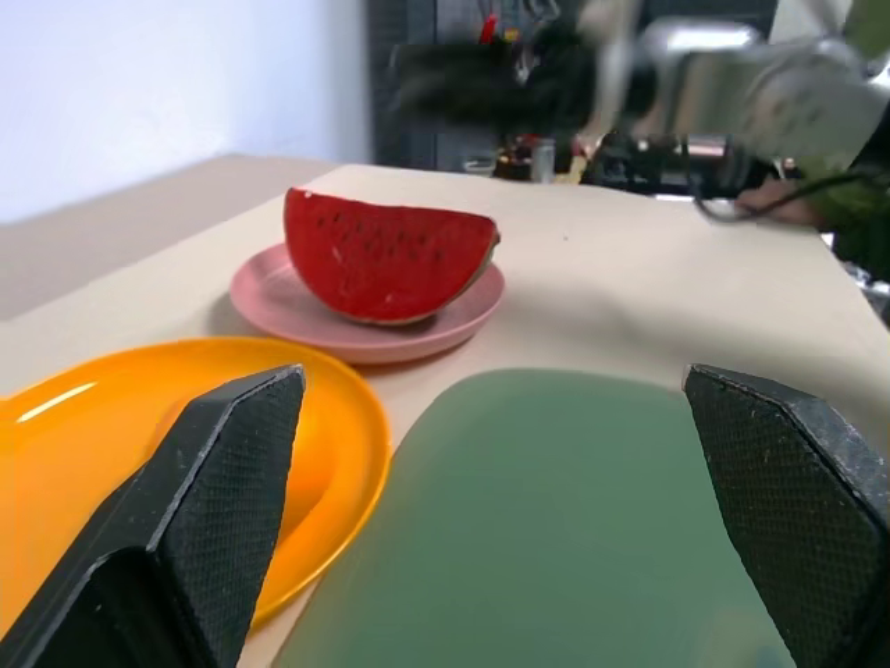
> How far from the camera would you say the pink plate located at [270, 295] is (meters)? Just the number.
0.396
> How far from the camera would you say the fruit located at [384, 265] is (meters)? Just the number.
0.362
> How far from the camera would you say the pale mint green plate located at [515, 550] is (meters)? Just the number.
0.217
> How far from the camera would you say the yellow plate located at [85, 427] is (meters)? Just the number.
0.270
